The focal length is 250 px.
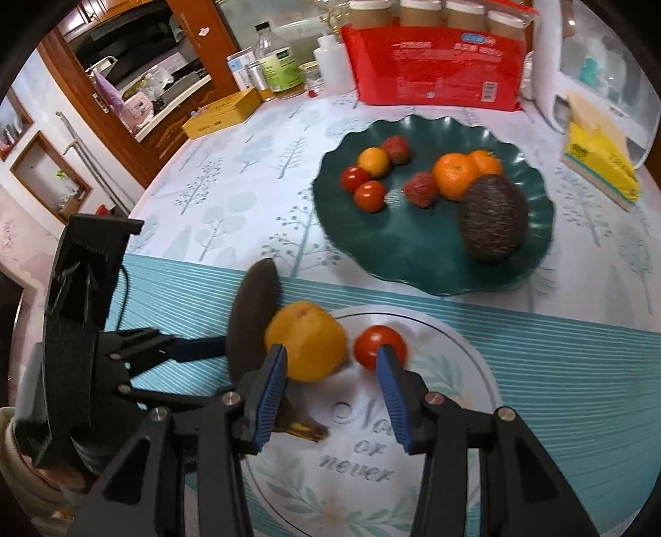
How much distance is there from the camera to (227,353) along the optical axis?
0.567ft

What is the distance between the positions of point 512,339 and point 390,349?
0.118 meters

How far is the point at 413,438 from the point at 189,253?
0.307m

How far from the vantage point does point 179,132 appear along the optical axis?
3.540ft

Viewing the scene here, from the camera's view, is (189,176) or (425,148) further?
(189,176)

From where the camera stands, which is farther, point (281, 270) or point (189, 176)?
point (189, 176)

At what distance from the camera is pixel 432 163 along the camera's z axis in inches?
9.35

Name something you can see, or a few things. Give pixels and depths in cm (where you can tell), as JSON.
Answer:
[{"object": "green wavy plate", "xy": [413, 256], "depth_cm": 19.6}, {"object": "yellow box", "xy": [223, 112], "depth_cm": 40.8}, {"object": "tomato", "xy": [378, 343]}, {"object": "yellow fruit", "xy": [308, 345], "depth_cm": 14.4}, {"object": "dark avocado", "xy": [494, 219], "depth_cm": 14.5}, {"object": "yellow tissue pack", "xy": [603, 165]}]

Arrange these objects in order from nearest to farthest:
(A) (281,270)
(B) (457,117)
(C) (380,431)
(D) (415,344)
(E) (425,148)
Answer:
1. (C) (380,431)
2. (D) (415,344)
3. (A) (281,270)
4. (E) (425,148)
5. (B) (457,117)

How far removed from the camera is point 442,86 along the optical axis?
0.269 m

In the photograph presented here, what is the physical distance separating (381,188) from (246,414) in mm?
206

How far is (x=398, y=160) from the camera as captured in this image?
0.238 m

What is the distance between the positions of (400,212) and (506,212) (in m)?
0.101

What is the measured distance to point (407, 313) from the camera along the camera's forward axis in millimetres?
185

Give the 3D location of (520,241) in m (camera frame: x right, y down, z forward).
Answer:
(0.140, -0.032, 0.146)

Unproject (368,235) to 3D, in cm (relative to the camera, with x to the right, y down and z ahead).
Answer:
(3.2, -4.2, 21.4)

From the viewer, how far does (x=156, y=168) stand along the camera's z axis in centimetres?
96.7

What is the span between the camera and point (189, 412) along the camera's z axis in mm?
73
